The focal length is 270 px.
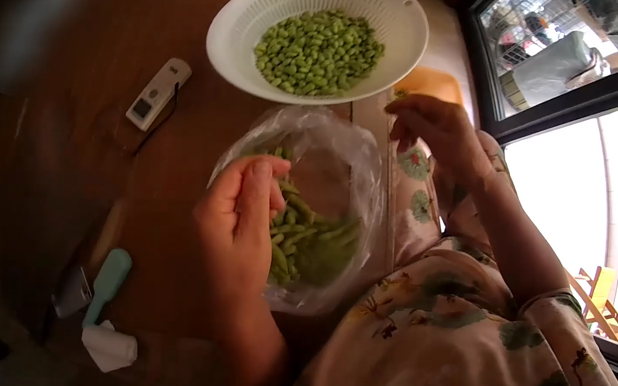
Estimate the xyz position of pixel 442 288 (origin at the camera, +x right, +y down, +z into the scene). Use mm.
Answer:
(184, 129, 315)

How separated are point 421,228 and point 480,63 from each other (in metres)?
0.962

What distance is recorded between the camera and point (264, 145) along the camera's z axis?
0.345m

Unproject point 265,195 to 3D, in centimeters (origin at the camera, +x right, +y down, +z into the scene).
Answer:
(-3.2, 0.2, 19.3)

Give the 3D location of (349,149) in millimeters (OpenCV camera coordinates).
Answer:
(53, -59, 347)

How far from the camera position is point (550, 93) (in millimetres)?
734

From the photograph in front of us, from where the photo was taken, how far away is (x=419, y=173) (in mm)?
407

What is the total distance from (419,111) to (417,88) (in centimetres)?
66.1

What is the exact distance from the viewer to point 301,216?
338 millimetres

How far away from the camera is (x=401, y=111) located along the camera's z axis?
278 millimetres

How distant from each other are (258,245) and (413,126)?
207 millimetres

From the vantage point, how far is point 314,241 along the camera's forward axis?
34.5cm

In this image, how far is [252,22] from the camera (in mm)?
330

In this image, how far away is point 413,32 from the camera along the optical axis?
0.299 metres

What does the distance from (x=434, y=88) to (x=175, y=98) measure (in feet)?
2.457

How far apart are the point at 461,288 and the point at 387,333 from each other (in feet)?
0.467

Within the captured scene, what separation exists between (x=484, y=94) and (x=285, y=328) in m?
1.120

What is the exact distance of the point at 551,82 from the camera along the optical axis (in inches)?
27.86
